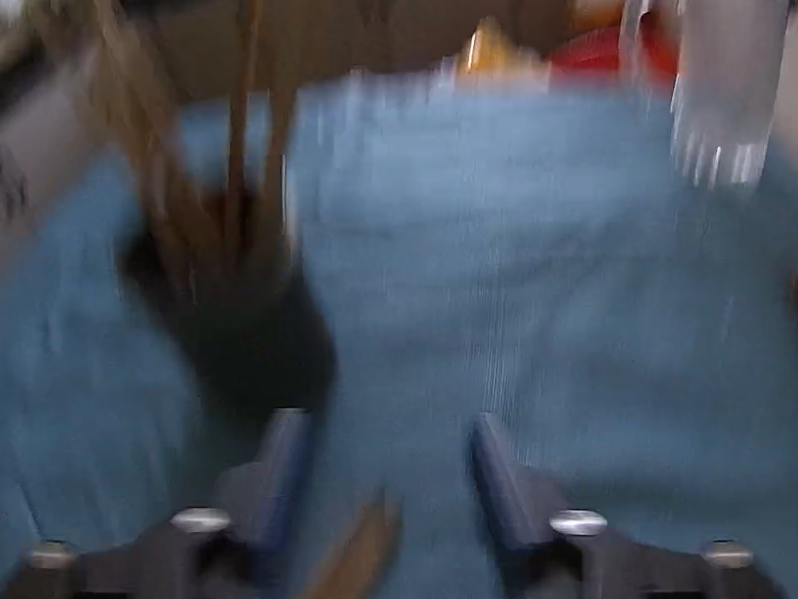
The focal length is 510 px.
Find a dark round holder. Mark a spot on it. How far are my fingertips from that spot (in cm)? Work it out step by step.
Where the fingertips would meet: at (388, 432), depth ~ 12.9 cm
Dark round holder: at (256, 341), depth ~ 20.5 cm
Forward = object depth - fingertip depth = 20.5 - 12.9 = 7.6 cm
Right of the fingertips ~ -5.3 cm
Down from the fingertips ~ -1.6 cm
Distance = sqrt(forward**2 + right**2 + down**2) = sqrt(7.6**2 + (-5.3)**2 + (-1.6)**2) = 9.4 cm
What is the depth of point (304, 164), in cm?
42.1
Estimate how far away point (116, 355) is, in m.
0.31
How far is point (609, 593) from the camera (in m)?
0.06
